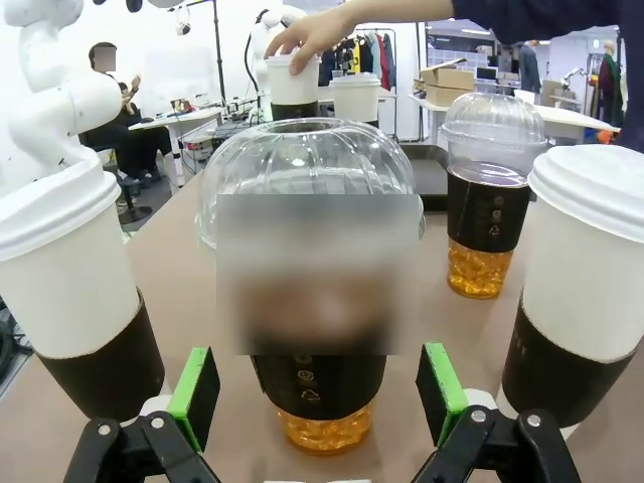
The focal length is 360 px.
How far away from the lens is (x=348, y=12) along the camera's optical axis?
0.429 metres

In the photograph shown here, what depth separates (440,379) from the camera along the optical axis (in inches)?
4.30

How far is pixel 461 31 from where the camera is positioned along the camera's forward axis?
4566mm

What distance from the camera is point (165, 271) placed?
1.287 feet

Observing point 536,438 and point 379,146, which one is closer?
point 536,438

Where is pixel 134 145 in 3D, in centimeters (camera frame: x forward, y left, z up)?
(254.5, 149.7, 83.9)

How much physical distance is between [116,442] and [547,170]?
0.591ft

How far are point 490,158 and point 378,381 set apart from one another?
178mm

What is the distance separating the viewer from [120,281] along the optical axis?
162mm

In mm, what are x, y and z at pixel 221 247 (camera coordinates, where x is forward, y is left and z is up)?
(112, 32, 1)

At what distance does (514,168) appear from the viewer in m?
0.241

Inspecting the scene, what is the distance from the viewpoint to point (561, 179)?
12.0 cm

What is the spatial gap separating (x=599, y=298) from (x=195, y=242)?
437 millimetres

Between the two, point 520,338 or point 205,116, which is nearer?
point 520,338

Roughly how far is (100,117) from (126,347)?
626mm

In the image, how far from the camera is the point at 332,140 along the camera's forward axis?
0.114m

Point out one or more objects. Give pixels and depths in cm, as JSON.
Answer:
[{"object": "worktop", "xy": [453, 312], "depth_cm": 30.1}]

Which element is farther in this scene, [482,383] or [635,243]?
[482,383]
